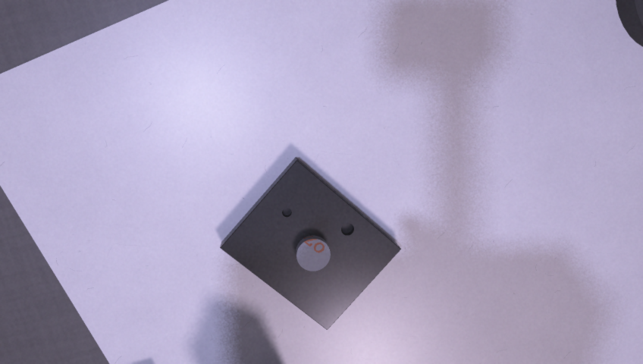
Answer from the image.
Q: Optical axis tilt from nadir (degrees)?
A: 13°.
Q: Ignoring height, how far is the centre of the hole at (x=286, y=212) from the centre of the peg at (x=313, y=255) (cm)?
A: 3 cm.
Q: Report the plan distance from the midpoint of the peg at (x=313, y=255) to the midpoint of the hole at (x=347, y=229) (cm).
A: 3 cm.
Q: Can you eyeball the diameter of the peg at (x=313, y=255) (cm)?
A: 2 cm.
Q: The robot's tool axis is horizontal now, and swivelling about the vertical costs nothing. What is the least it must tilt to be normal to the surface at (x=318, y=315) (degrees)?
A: 90°.
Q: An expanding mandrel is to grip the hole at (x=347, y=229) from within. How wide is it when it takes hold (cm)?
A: 1 cm.
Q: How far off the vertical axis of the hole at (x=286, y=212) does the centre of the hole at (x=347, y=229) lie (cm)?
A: 4 cm.
